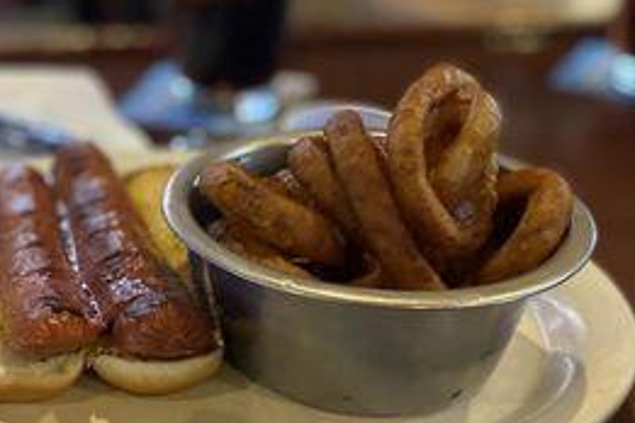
Judging from the image, the pile of onion rings seen at <400, 198> is about 11.2 cm long.
